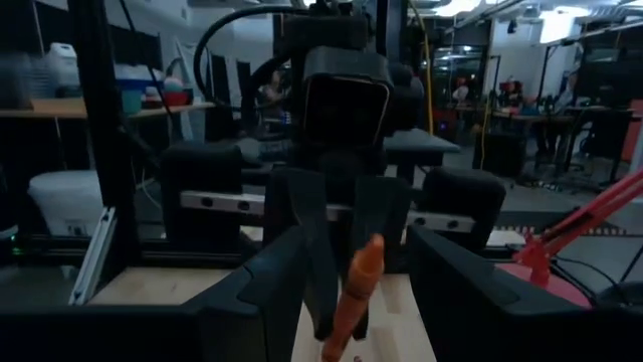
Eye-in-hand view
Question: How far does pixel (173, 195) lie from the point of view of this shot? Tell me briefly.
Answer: It's about 0.177m away.

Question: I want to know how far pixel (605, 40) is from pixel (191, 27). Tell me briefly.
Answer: Estimated: 5.171m.

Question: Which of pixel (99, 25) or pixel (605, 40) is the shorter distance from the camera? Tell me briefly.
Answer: pixel (99, 25)

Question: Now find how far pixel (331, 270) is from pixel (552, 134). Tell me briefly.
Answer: ~4.912m

